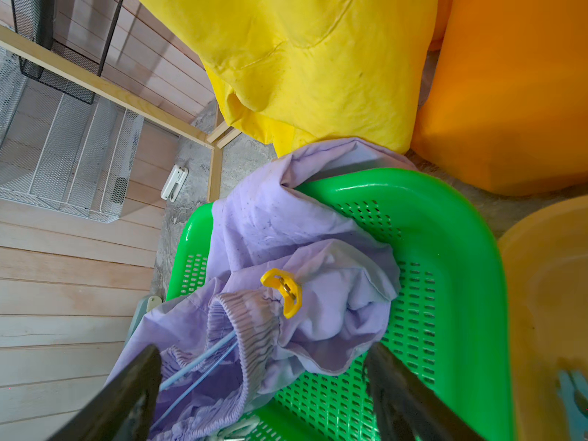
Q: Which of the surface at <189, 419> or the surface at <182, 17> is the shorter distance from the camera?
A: The surface at <182, 17> is in front.
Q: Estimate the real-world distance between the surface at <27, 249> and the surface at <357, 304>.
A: About 77.2 cm apart.
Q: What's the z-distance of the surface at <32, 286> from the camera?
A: Approximately 52.8 cm.
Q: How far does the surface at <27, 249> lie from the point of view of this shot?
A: Somewhere near 52.8 cm.
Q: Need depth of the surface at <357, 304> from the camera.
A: 21.6 cm from the camera.
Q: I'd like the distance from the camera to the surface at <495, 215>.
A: 22.0 cm.
